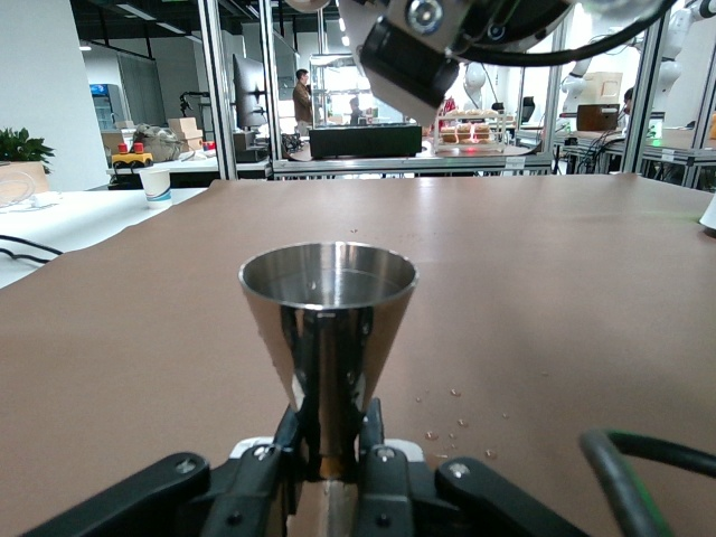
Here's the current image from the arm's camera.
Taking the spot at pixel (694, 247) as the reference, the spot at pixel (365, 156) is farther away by 130.5 cm.
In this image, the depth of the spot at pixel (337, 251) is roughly 12.9 cm.
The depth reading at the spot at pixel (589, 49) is 21.5 cm.
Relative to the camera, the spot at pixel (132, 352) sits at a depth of 36.4 cm.
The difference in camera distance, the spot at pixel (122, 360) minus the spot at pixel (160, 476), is 24.5 cm.
